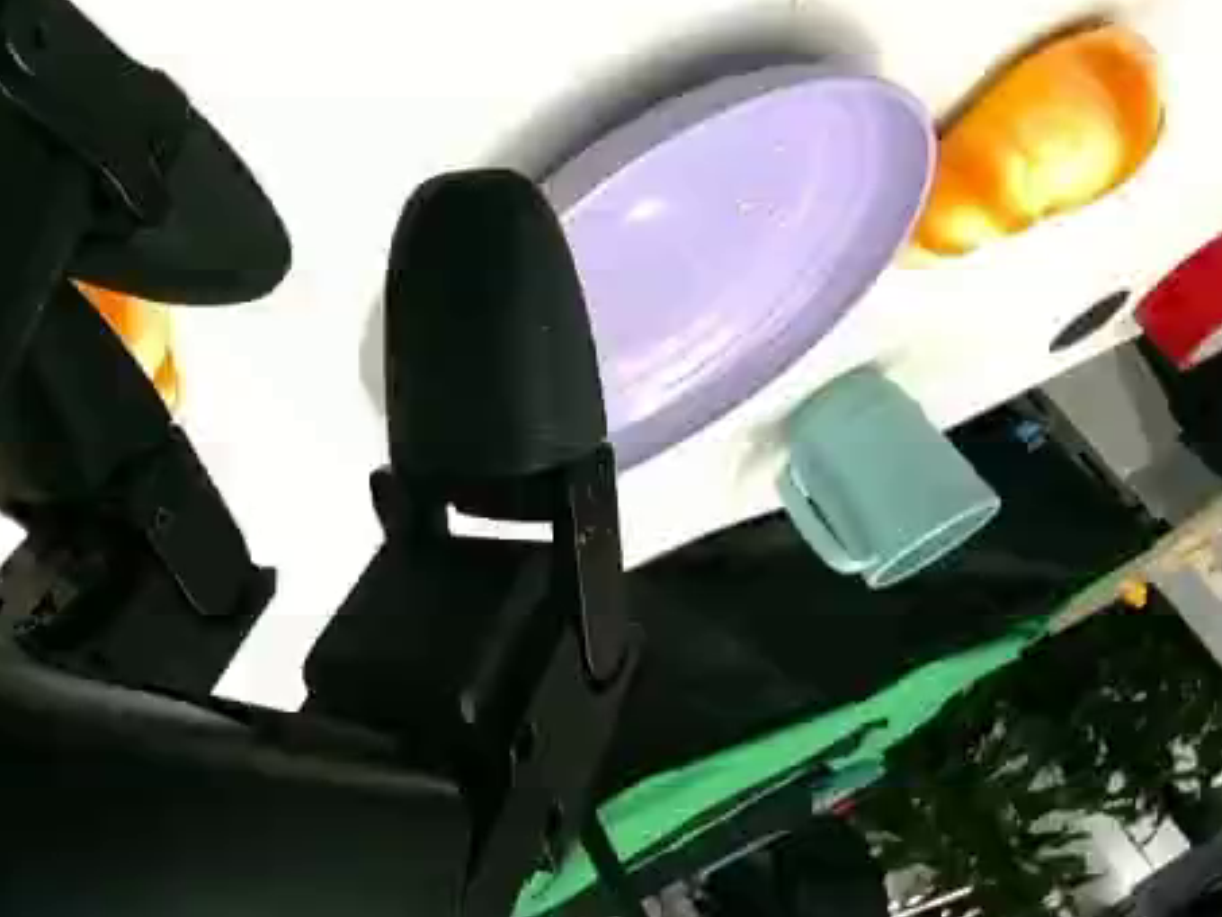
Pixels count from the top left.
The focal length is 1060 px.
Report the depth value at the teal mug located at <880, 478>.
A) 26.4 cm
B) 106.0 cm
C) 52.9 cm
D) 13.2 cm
C
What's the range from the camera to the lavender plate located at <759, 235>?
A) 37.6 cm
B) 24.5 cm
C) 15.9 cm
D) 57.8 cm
A
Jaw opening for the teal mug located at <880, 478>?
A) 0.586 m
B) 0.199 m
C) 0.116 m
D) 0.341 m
C
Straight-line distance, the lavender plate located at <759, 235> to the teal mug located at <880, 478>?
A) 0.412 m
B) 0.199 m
B
